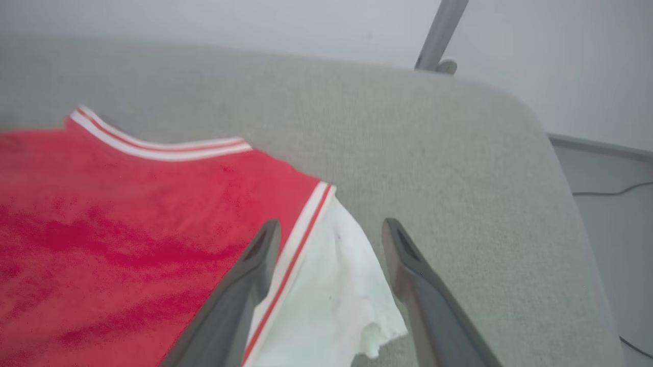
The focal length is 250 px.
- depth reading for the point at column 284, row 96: 11.1 inches
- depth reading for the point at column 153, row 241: 6.8 inches
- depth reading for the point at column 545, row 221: 9.1 inches
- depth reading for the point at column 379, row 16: 16.8 inches
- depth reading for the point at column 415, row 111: 11.5 inches
